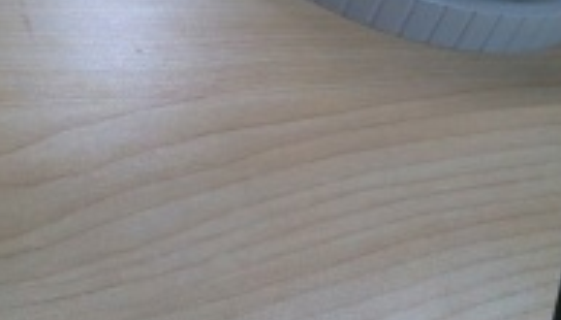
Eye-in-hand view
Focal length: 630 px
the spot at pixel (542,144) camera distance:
21 cm.
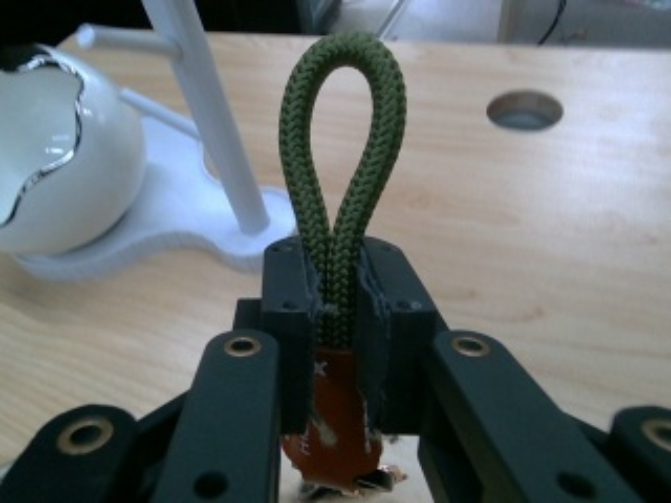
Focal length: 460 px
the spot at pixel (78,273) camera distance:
29 cm.
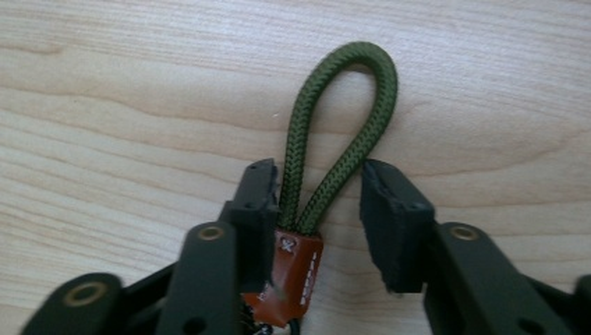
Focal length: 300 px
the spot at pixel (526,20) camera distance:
9 cm.
